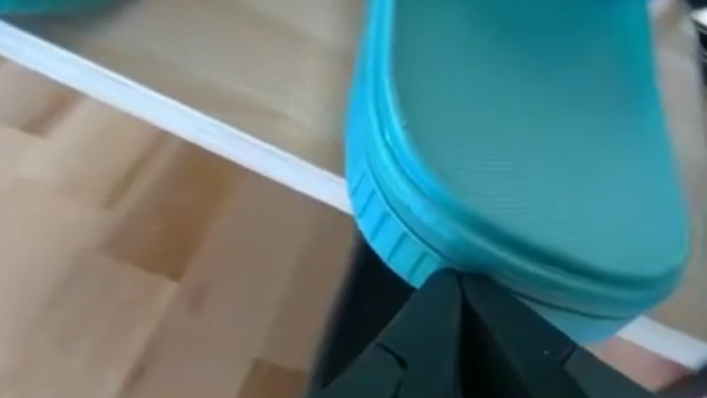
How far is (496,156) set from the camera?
0.126 meters

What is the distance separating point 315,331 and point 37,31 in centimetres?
18.3

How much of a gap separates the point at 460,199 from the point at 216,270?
201 millimetres

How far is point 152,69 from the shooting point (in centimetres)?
14.2

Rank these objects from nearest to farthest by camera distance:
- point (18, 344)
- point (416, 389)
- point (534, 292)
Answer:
point (416, 389) < point (534, 292) < point (18, 344)

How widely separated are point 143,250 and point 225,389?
77 mm

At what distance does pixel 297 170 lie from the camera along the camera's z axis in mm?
141

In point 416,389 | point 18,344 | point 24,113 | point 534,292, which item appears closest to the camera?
point 416,389

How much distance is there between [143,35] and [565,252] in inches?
4.36

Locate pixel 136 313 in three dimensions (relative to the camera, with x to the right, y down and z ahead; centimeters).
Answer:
(-9.3, 5.0, 26.5)

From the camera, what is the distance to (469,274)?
104mm

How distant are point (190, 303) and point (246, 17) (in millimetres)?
155

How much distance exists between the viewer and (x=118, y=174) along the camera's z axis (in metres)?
0.304

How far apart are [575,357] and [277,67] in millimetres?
110

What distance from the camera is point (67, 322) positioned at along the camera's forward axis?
0.255m

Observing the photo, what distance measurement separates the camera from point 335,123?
14.8cm

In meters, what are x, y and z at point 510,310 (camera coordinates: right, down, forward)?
(0.023, 0.016, 0.085)

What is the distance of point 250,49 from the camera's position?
0.507ft

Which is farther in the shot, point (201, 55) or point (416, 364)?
point (201, 55)

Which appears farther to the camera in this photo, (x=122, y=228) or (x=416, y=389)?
(x=122, y=228)

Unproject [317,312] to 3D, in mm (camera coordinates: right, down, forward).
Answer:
(-17, 55, 289)

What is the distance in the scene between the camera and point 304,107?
0.148 meters
